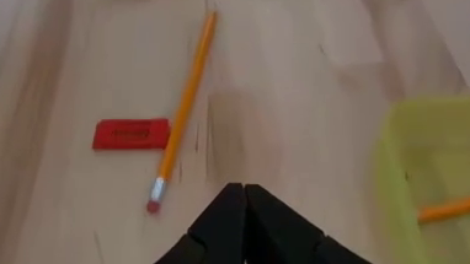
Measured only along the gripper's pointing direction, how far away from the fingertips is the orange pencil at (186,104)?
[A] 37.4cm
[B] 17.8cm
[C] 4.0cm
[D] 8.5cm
[B] 17.8cm
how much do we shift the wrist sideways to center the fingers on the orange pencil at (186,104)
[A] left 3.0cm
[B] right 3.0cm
[A] left 3.0cm
